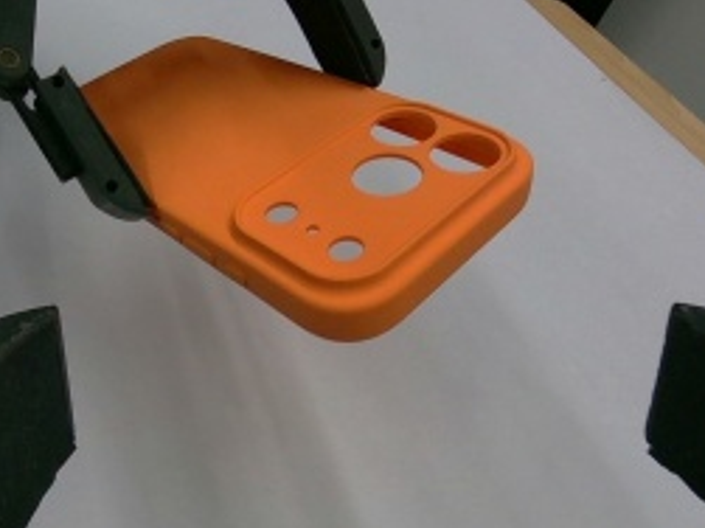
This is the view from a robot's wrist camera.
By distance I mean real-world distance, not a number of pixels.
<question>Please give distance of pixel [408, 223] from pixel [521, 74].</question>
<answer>The actual distance between pixel [408, 223] and pixel [521, 74] is close to 40.0 cm.</answer>
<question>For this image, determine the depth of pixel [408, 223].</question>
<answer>The estimated depth of pixel [408, 223] from the camera is 13.5 cm.</answer>
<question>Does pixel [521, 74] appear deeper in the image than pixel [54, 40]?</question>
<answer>Yes.</answer>
